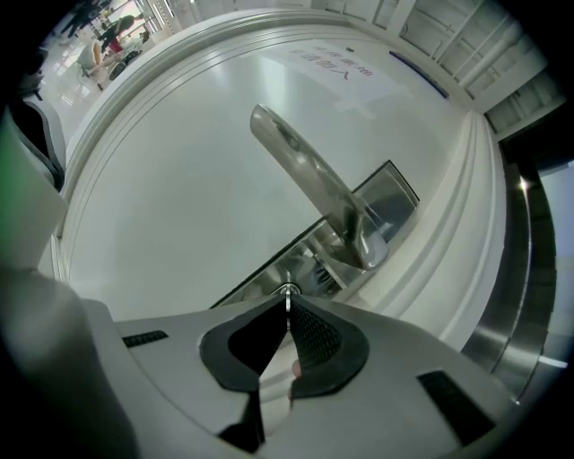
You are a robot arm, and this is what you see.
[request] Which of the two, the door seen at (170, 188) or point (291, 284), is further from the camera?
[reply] the door seen at (170, 188)
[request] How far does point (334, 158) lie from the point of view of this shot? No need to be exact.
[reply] 0.14 meters
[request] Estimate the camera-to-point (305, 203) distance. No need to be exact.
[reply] 0.14 meters
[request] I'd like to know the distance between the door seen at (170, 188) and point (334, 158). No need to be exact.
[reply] 0.21 meters
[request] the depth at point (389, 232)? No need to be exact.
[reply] 0.13 meters
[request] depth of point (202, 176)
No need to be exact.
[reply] 0.14 meters
